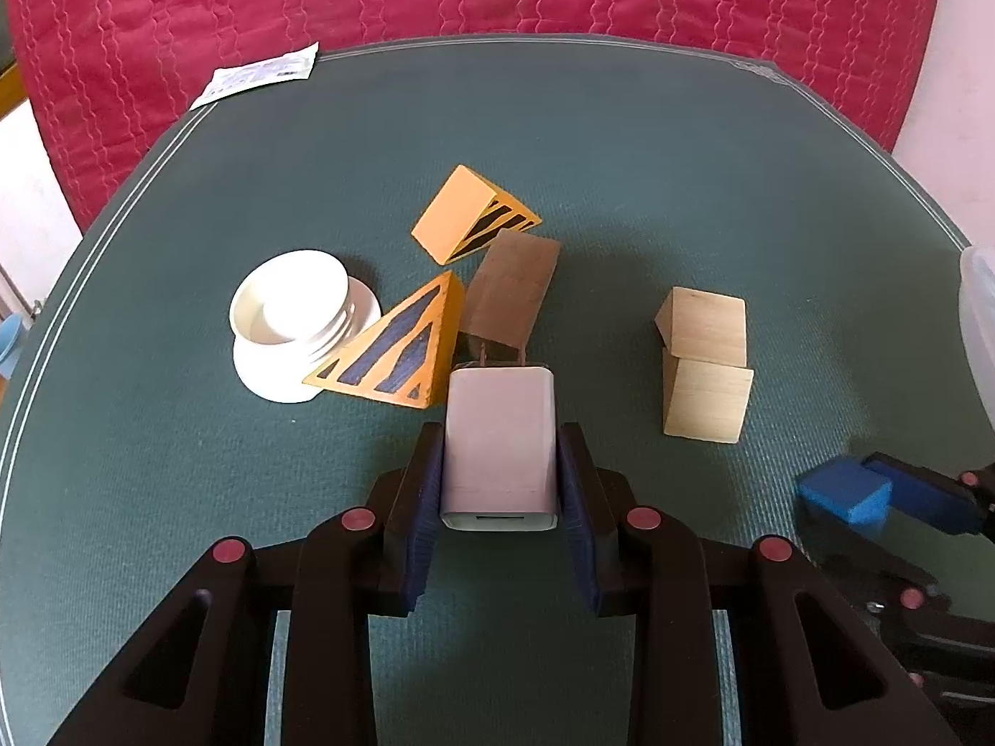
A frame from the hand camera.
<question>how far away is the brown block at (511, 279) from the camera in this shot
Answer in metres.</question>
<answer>about 0.169 metres</answer>
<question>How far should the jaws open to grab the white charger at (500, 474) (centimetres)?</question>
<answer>about 2.8 centimetres</answer>
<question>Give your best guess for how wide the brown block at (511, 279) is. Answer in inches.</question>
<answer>about 1.1 inches</answer>
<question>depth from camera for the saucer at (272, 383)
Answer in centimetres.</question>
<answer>about 14.5 centimetres</answer>
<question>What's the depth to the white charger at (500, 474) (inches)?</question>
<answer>about 4.2 inches</answer>
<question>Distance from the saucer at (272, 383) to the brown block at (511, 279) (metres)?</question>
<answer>about 0.099 metres</answer>
